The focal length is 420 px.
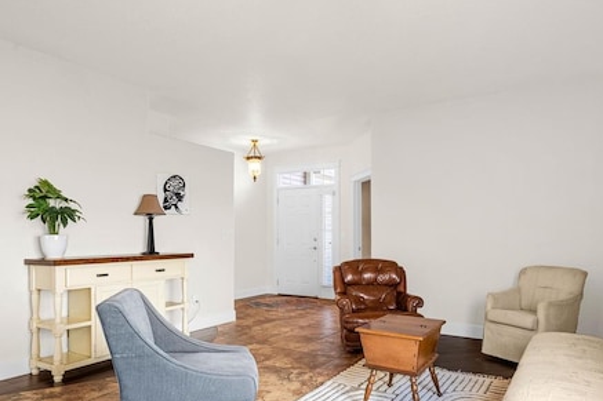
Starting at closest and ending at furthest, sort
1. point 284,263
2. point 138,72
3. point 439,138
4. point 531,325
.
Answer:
1. point 531,325
2. point 138,72
3. point 439,138
4. point 284,263

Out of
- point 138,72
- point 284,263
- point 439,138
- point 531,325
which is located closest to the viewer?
point 531,325

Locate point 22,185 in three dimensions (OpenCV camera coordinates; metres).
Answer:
(-2.31, -0.11, 3.53)

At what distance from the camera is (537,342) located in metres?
2.63

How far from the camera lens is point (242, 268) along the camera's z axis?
24.7 feet

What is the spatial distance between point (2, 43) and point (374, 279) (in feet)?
12.8

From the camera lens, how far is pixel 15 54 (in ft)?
11.7

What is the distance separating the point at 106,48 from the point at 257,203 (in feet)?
15.3

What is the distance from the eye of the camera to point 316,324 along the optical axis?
5104mm

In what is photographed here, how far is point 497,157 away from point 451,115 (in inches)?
28.5

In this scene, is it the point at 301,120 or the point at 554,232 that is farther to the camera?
the point at 301,120

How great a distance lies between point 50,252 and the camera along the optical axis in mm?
3454

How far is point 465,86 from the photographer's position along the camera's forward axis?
4407 millimetres

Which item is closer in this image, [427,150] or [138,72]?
[138,72]

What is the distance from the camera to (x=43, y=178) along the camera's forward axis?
3676mm

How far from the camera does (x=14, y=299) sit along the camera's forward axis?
11.1ft

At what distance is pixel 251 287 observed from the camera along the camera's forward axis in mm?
7687

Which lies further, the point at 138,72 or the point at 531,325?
the point at 138,72

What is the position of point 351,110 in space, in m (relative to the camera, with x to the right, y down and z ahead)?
(0.62, -1.09, 5.26)

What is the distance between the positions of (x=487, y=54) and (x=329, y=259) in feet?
14.8

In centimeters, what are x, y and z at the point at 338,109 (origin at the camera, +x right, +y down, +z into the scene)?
(46, -110, 520)

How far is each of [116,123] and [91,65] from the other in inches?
22.6

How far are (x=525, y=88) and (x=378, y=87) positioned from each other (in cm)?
154
